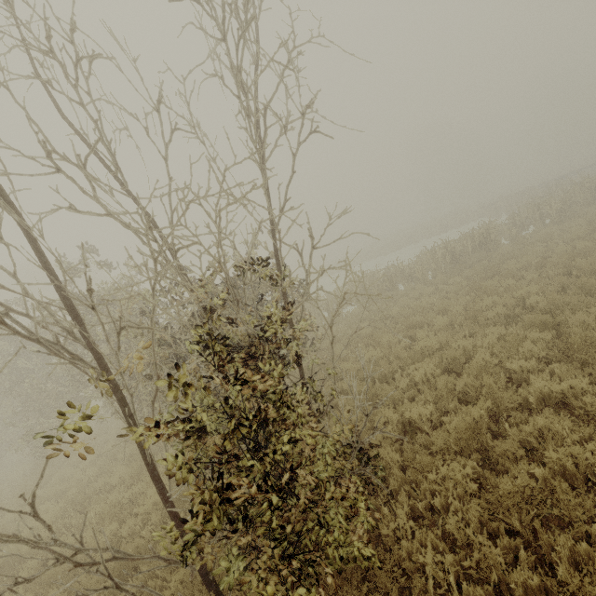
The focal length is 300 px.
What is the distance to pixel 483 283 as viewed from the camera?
11008 millimetres

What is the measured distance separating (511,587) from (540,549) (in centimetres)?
63

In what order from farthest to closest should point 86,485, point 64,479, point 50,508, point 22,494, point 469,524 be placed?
point 64,479 > point 86,485 > point 50,508 > point 469,524 > point 22,494

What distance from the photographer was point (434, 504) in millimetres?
4336

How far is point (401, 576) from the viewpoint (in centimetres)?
379

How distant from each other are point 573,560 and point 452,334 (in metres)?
6.47

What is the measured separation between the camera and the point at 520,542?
345cm

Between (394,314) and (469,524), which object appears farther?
(394,314)

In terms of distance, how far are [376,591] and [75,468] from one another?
11.4m

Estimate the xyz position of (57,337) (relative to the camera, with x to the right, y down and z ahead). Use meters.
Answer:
(-2.78, 0.46, 3.45)

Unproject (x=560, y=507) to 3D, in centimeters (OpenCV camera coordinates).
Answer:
(307, 245, 349)

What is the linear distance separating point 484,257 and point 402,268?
4235mm

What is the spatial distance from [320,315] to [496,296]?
33.2 ft

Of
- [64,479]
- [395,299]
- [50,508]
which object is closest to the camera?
[50,508]

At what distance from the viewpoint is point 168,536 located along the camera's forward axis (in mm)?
5938

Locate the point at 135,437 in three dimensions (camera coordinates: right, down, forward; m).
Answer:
(-1.22, 1.04, 2.24)

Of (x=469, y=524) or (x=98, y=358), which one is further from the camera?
(x=469, y=524)

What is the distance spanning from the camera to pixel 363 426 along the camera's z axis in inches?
170

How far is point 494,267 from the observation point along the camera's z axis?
1277cm

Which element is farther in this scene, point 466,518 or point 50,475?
point 50,475

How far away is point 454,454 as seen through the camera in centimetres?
500
